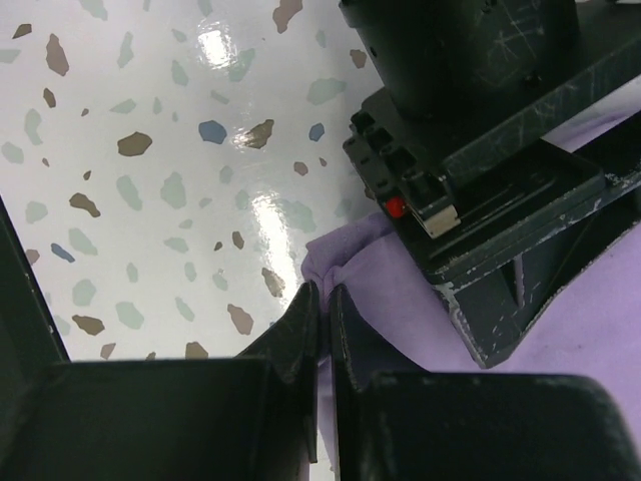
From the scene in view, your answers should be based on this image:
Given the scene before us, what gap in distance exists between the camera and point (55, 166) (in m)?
0.224

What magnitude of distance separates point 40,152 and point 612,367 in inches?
13.60

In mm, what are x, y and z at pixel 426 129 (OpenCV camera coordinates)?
(29, -34, 116)

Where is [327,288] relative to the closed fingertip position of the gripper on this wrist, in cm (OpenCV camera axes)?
(0.1, -0.3, -0.2)

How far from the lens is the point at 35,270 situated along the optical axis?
0.776 ft

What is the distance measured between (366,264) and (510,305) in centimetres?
5.9

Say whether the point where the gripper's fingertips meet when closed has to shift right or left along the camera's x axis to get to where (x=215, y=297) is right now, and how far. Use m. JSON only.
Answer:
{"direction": "left", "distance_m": 0.065}

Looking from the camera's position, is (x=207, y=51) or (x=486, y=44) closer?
(x=486, y=44)

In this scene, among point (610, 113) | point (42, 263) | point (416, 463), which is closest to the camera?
point (416, 463)

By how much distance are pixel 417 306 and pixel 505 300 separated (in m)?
0.056

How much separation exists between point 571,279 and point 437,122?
0.072 meters

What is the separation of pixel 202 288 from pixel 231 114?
0.100m

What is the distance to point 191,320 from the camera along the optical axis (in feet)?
0.772

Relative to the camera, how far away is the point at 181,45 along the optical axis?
206mm

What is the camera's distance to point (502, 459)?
0.029 metres

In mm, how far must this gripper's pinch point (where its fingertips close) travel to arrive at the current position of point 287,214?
81

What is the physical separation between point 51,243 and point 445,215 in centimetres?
23.5

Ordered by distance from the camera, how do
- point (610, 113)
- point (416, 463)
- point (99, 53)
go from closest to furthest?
1. point (416, 463)
2. point (610, 113)
3. point (99, 53)

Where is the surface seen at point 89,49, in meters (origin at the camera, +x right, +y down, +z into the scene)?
(-0.129, -0.106, 0.210)

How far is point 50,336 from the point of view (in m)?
0.242

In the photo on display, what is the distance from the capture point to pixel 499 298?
5.32 inches

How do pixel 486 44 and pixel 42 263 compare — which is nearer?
pixel 486 44

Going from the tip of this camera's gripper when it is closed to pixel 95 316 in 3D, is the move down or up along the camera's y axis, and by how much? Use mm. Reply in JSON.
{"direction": "down", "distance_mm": 25}

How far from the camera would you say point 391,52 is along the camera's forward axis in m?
0.109

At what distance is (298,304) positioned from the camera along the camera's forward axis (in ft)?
0.393

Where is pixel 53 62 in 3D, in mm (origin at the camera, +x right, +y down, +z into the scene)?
(-151, -101, 213)

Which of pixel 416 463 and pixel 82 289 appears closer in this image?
pixel 416 463
